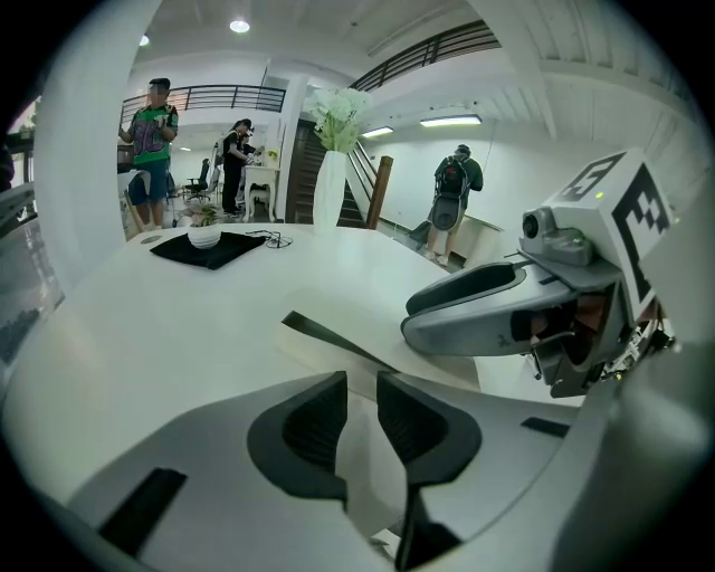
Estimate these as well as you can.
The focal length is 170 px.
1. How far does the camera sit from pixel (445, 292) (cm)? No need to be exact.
14 centimeters.
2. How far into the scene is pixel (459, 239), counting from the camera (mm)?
2589 millimeters.
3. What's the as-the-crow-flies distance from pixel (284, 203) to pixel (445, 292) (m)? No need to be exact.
2.42 meters.
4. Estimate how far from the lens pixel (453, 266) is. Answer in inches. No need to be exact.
92 inches.
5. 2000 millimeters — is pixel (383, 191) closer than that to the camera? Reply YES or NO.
NO.
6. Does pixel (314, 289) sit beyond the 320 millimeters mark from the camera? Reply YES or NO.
NO.
